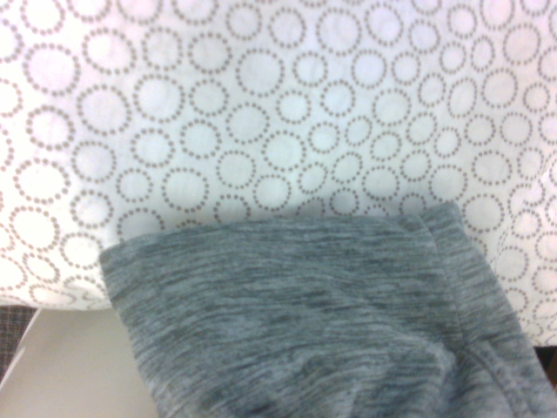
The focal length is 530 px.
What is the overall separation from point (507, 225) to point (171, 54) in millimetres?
140

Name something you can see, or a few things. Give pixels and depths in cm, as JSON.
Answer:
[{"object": "grey clothes", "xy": [305, 318], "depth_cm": 16.0}, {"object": "circle-patterned bedspread", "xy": [260, 114], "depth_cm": 16.9}]

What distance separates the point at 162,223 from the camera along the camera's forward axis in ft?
0.570

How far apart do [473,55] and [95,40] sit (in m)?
0.119

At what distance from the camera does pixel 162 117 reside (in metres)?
0.163

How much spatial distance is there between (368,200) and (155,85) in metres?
0.083

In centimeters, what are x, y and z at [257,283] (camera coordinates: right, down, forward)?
(-0.7, 2.4, 16.2)

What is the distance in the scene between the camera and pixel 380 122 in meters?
0.179

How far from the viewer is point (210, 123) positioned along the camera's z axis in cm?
16.6

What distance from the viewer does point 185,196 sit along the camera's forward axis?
17.3 cm

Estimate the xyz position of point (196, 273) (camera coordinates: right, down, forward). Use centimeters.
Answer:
(-2.5, 2.1, 15.9)

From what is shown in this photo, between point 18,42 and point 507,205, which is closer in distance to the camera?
point 18,42

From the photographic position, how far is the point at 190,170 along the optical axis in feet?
0.558

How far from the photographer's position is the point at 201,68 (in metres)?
0.159

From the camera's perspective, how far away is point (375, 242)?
18.1cm

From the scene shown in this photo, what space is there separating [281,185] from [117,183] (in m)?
0.053
